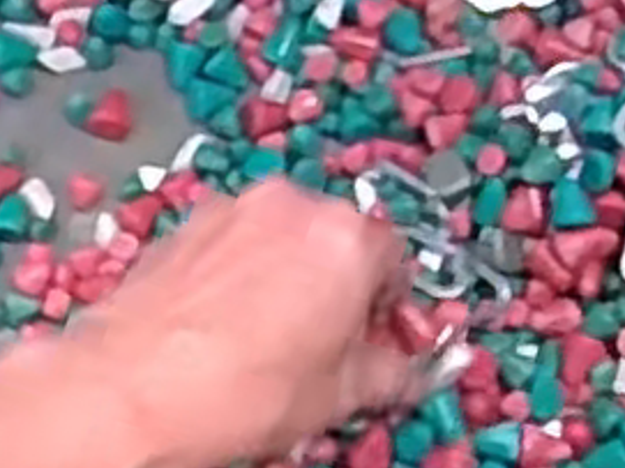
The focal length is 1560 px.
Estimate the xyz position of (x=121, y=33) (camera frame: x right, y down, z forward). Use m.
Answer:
(-0.065, -0.068, 0.532)

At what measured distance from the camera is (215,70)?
52.7 centimetres

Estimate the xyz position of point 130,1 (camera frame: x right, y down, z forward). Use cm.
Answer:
(-6.2, -7.9, 53.0)

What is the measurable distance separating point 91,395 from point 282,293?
0.057 meters

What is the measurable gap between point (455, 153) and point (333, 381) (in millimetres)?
114

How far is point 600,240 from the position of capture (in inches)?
19.46

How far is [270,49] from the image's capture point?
0.528 m

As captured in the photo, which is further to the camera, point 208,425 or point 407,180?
point 407,180

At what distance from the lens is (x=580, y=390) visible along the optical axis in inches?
19.67

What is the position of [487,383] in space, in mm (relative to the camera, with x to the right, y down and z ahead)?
(55, 47, 489)

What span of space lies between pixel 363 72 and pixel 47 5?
111 mm

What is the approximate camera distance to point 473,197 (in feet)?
1.648

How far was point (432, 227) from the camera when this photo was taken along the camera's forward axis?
0.506 metres

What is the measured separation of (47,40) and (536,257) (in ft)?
0.594

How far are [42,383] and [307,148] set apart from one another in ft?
0.564

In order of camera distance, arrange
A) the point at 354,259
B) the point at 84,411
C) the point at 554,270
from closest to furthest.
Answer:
the point at 84,411 < the point at 354,259 < the point at 554,270

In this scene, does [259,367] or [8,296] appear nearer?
[259,367]

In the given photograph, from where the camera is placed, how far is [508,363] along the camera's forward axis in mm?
493

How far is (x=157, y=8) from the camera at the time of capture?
0.530m

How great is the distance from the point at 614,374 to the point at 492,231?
2.39 inches

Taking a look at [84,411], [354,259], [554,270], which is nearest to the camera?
[84,411]

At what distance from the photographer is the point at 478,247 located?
19.68 inches
